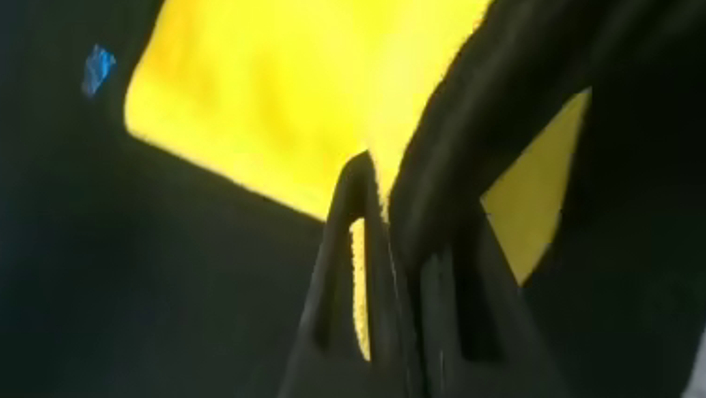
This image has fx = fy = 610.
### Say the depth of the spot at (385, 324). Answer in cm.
9.1 centimetres

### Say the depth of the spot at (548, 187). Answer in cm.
20.7 centimetres

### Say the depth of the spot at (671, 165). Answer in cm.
19.6 centimetres

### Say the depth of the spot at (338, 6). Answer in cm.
24.5 centimetres

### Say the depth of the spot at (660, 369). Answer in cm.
20.1 centimetres

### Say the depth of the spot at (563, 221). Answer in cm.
21.2 centimetres

